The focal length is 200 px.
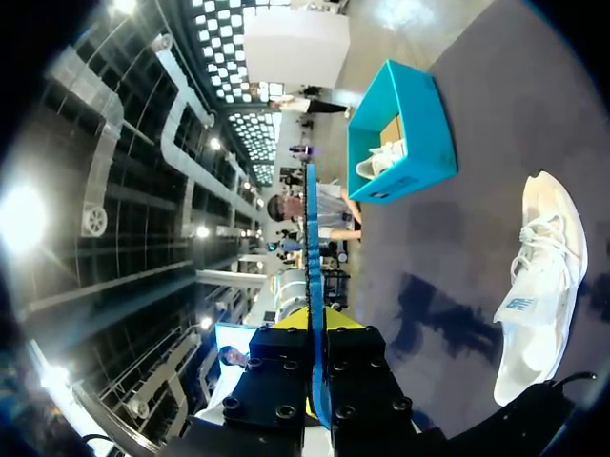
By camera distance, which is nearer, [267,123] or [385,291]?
[385,291]

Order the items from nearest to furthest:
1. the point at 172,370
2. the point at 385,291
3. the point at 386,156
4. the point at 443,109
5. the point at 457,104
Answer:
1. the point at 457,104
2. the point at 443,109
3. the point at 386,156
4. the point at 385,291
5. the point at 172,370

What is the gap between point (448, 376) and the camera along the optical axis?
28.0cm

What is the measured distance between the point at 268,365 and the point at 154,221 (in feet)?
18.862

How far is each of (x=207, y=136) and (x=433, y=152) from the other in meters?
7.410

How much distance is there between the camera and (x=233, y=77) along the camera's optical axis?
4524 millimetres

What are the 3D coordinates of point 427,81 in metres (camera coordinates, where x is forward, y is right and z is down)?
(0.342, 0.278, -0.388)

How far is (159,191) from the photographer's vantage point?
4.007 metres

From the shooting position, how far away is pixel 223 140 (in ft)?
21.273

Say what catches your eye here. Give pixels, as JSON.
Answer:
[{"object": "insole", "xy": [311, 248]}]

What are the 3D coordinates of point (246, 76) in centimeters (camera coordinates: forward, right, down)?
(458.6, -227.2, -497.0)

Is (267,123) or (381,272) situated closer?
(381,272)

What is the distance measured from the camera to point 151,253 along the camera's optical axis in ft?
12.556

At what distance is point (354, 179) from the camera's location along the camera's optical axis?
661 mm

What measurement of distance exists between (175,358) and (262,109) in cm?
885.9

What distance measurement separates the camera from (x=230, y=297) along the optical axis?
663.3cm

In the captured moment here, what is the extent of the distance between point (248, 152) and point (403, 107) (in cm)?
790.9

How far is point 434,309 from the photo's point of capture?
38.7cm
